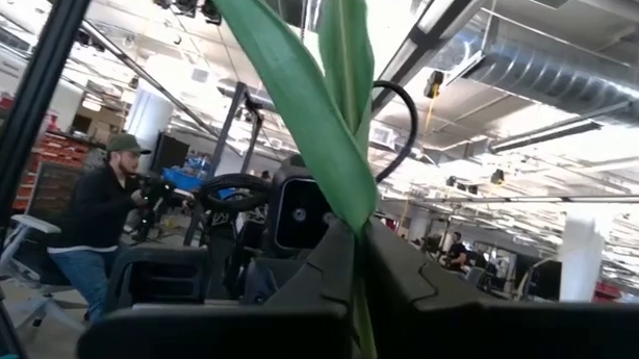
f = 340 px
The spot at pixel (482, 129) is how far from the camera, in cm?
It's roughly 435.8 centimetres from the lens.
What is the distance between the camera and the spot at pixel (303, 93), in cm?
The spot at pixel (303, 93) sits about 9.8 centimetres away.
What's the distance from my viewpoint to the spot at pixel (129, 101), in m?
About 5.246 metres.
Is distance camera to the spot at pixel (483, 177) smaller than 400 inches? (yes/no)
yes
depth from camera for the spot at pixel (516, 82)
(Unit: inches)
97.4 inches, roughly.
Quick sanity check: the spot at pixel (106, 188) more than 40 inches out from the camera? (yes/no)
yes
